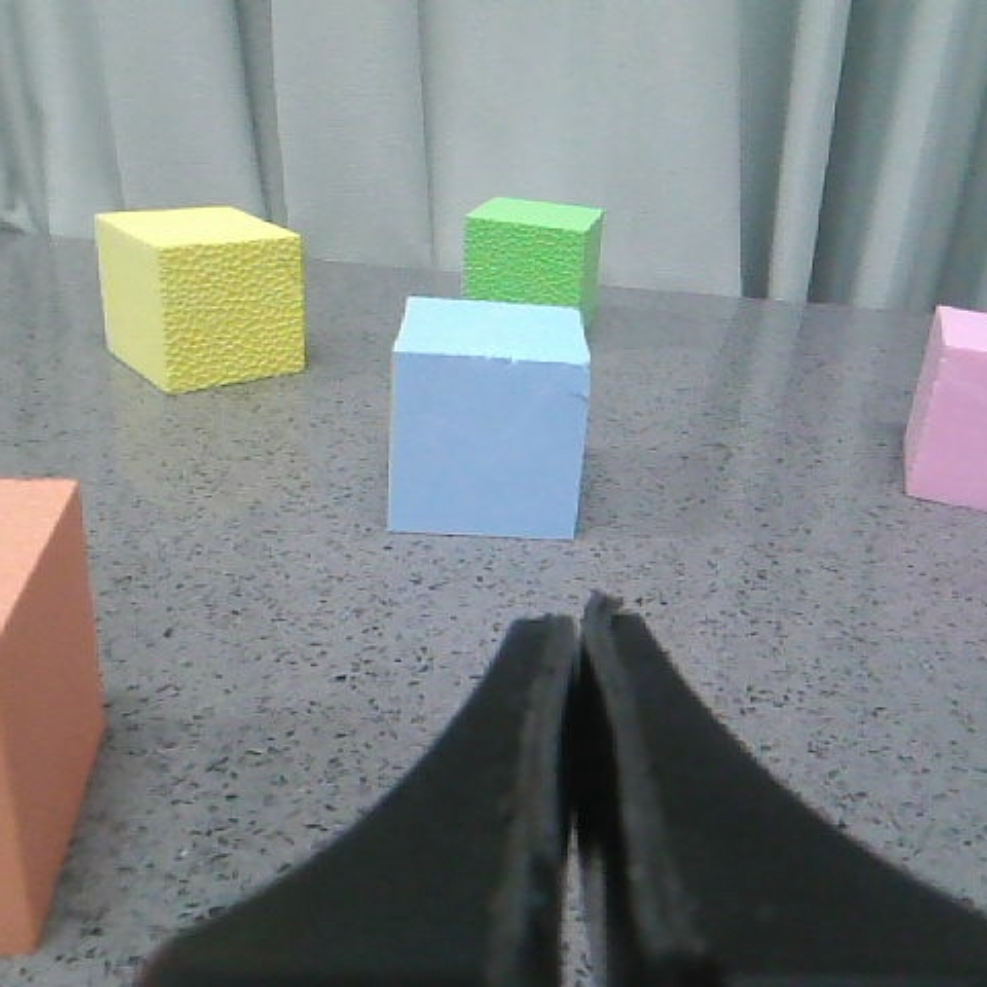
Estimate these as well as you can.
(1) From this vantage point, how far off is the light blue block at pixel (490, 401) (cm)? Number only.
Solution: 30.1
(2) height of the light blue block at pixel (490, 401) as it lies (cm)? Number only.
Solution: 6.0
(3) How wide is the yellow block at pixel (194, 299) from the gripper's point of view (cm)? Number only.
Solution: 8.2
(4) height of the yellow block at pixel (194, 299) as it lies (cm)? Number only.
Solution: 6.0
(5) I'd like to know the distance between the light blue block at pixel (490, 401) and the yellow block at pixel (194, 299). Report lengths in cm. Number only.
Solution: 16.2
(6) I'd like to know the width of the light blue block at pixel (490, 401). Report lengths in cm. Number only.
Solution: 5.8
